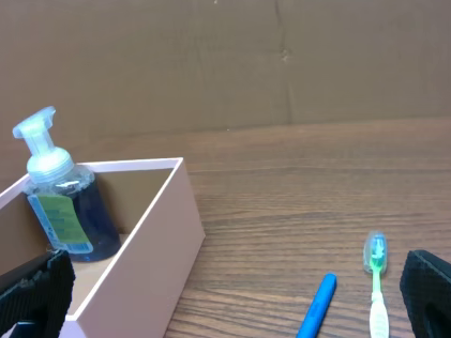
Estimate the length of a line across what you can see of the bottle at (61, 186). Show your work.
Physical size ≈ 16.9 cm
Opposite edges: (26, 120), (99, 259)
Apparent size = √((99 − 26)² + (259 − 120)²) = 157 px
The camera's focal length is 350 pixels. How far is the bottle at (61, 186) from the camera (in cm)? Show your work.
Depth = focal length × physical size / apparent size = 350 × 16.9 / 157 = 37.7 cm
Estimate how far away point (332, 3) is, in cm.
52.5
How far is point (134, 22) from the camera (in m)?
0.618
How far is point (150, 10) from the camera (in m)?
0.599
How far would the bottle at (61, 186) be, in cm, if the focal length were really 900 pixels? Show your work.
Depth = focal length × physical size / apparent size = 900 × 16.9 / 157 = 96.9 cm
